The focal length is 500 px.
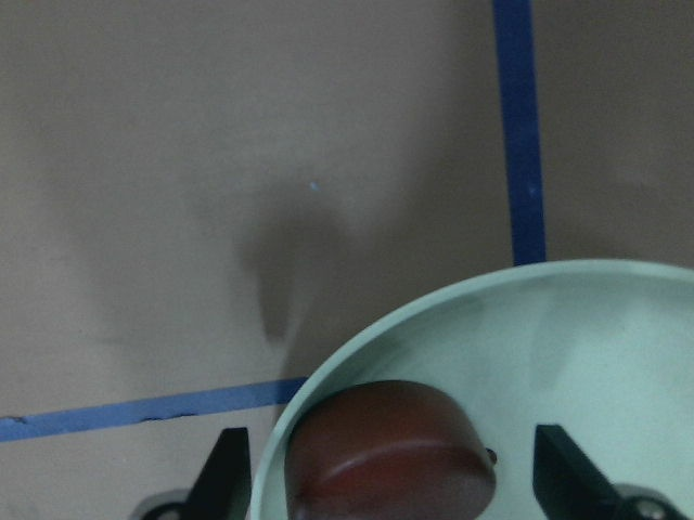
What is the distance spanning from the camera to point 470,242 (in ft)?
0.509

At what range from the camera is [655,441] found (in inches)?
6.84

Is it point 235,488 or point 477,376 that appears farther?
point 477,376

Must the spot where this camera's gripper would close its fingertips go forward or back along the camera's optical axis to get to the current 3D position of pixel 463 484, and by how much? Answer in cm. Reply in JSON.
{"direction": "back", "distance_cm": 2.0}

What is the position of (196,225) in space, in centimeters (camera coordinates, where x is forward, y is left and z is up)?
(15.7, 4.8, 1.1)

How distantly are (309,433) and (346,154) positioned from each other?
3.28 inches

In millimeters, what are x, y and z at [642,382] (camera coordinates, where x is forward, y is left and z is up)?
(165, -96, -40)

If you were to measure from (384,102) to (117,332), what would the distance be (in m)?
0.117

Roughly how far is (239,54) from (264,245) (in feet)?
0.183

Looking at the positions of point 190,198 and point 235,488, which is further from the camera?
point 190,198

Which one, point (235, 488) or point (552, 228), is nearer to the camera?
point (235, 488)

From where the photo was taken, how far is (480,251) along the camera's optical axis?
0.156 m

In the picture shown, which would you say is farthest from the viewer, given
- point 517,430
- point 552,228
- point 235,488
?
point 517,430

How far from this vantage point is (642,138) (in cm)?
14.2

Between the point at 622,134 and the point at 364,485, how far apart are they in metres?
0.121

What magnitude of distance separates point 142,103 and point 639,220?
0.150 metres

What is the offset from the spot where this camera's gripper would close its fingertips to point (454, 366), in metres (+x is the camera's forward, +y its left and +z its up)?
(0.006, -0.022, 0.023)

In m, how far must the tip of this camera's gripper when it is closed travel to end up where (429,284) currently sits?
0.052

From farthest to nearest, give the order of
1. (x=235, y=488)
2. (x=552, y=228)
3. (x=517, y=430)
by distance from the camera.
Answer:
(x=517, y=430)
(x=552, y=228)
(x=235, y=488)

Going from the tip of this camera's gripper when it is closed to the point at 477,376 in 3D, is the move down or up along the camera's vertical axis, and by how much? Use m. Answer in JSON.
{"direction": "up", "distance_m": 0.019}

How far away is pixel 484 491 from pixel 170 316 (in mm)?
112

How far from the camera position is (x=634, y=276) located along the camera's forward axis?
13.4 cm

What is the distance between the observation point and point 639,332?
0.156m

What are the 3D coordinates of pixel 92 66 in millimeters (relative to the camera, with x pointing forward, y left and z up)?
(141, 72, 55)

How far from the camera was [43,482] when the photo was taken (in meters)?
0.198

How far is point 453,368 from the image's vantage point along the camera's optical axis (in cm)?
16.7

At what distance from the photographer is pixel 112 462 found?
19.3 cm
